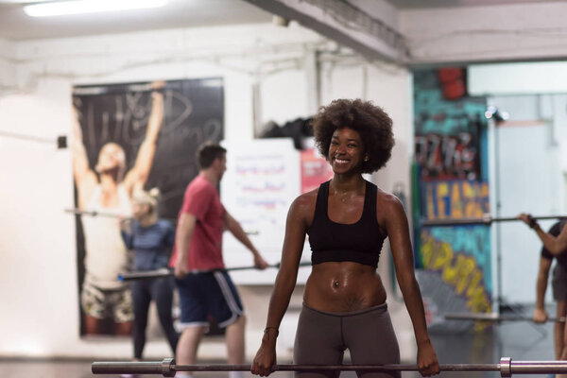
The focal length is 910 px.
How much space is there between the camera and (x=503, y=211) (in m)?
10.8

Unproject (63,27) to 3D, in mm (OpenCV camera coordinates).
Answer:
(-1915, -1405, 7922)

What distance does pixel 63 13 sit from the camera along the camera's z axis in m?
7.07

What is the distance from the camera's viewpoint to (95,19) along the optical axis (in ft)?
24.8

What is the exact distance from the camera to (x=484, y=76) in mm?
9688

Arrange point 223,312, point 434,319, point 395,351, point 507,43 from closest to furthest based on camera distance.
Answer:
point 395,351 < point 223,312 < point 507,43 < point 434,319

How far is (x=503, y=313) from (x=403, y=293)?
7306 millimetres

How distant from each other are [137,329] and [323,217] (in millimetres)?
3919

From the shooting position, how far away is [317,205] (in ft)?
11.1

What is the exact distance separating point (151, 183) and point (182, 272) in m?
2.51

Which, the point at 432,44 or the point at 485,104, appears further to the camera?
the point at 485,104

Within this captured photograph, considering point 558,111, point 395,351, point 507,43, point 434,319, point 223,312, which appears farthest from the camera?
point 558,111

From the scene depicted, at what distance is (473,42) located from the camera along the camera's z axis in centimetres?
772

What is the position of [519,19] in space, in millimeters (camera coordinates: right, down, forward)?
(1975, -1421, 7613)

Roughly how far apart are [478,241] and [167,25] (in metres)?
3.99

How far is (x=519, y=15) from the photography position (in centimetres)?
761

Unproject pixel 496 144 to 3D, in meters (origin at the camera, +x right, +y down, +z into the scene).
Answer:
(2.37, -0.50, 10.10)

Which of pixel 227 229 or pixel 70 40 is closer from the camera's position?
pixel 227 229

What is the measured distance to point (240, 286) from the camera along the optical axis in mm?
7918

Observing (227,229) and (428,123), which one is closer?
(227,229)

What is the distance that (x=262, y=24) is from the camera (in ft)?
26.1

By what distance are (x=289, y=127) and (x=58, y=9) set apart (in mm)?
2146

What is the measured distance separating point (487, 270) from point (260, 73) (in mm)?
3424
